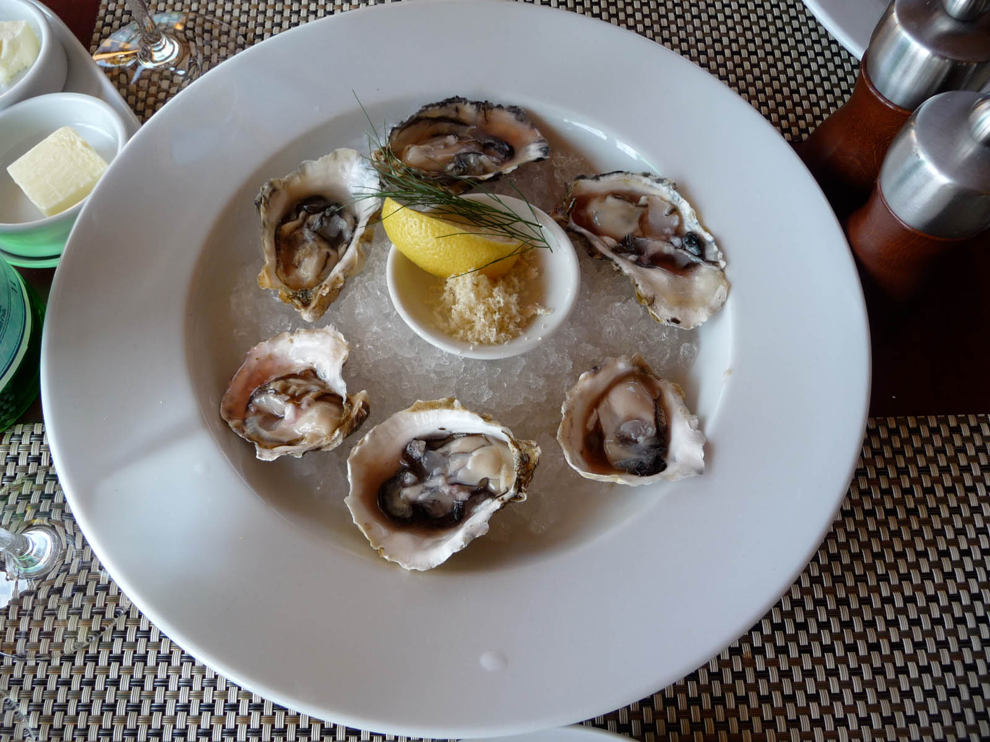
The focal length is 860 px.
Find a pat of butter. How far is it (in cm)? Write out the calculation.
Pixel: (57, 171)
Opposite edges: (21, 189), (98, 153)
Span in the image = sqrt((98 - 21)^2 + (189 - 153)^2) = 85 px
Real span: about 3.3 cm
Depth = focal length * real span / span in the image = 860 * 3.3 / 85 = 33.4 cm
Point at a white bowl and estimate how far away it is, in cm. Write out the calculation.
Pixel: (549, 288)
Opposite edges: (396, 310), (580, 274)
Span in the image = sqrt((580 - 396)^2 + (310 - 274)^2) = 187 px
Real span: about 7.3 cm
Depth = focal length * real span / span in the image = 860 * 7.3 / 187 = 33.6 cm
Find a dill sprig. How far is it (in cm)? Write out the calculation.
Pixel: (450, 201)
Opposite edges: (370, 159), (550, 248)
Span in the image = sqrt((550 - 370)^2 + (248 - 159)^2) = 201 px
Real span: about 7.7 cm
Depth = focal length * real span / span in the image = 860 * 7.7 / 201 = 32.9 cm
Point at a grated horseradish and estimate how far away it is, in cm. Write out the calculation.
Pixel: (488, 304)
Opposite edges: (435, 321), (539, 274)
Span in the image = sqrt((539 - 435)^2 + (321 - 274)^2) = 114 px
Real span: about 4.3 cm
Depth = focal length * real span / span in the image = 860 * 4.3 / 114 = 32.4 cm
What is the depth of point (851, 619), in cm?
31.0
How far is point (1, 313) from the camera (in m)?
0.307
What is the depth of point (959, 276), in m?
0.353
